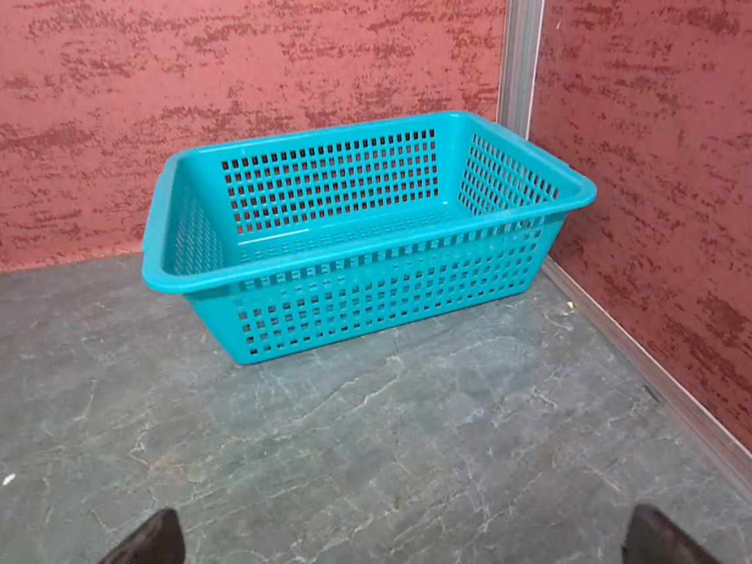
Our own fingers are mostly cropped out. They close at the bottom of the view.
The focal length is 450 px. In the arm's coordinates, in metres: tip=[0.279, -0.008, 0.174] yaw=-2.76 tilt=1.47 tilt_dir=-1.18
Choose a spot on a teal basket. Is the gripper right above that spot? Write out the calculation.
Teal basket: pixel (321, 268)
Where the gripper would land: below the picture
Offset right in the picture ≈ -0.054 m
Offset up in the picture ≈ 0.222 m
Picture right, in the arm's axes = (cos(yaw), sin(yaw)) = (cos(-2.76), sin(-2.76)) = (-0.928, -0.372)
Picture up, in the arm's axes = (-sin(yaw), cos(yaw)) = (0.372, -0.928)
Move = offset right × picture right + offset up × picture up = -0.054 × (-0.928, -0.372) + 0.222 × (0.372, -0.928) = (0.133, -0.186) m
New position = tip + move = (0.279, -0.008) + (0.133, -0.186) = (0.412, -0.194) m
Distance to move = √(0.133² + (-0.186)²) = 0.229 m
Lined up (within 0.02 m)? 0.229 ≥ 0.02, so no
